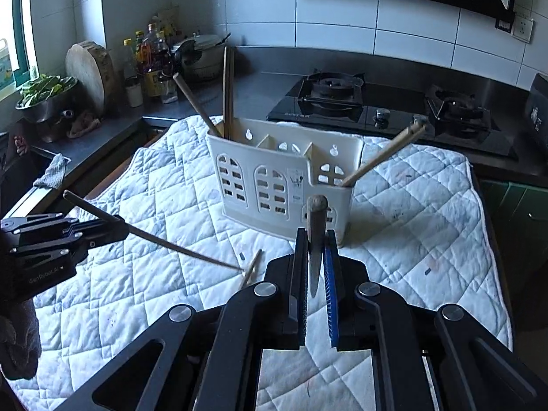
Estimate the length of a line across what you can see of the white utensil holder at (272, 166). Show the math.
Physical span ≈ 15.4 cm
Edge pixels: (269, 233), (288, 125)
Span in the image = √((288 − 269)² + (233 − 125)²) = 110 px
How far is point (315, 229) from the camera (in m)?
0.11
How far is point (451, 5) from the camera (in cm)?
80.7
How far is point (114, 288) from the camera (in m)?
0.27
